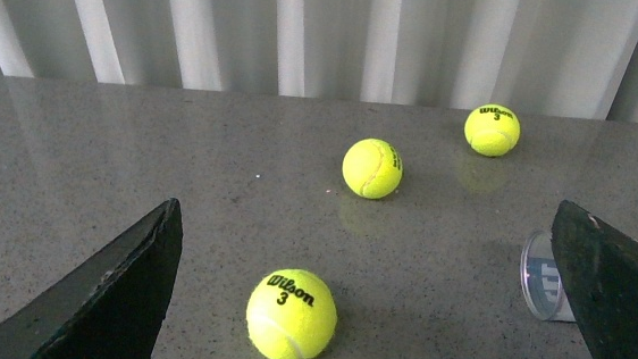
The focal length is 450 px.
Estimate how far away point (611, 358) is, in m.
0.082
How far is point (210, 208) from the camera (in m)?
0.488
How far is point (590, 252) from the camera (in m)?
0.086
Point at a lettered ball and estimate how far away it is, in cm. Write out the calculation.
Position in the image: (493, 128)
Edges: (464, 130), (520, 130)
Size in pixels = 520 - 464 = 56 px
Physical size ≈ 6.8 cm
Depth = focal length · physical size / size in pixels = 450 · 6.8 / 56 = 54.6 cm
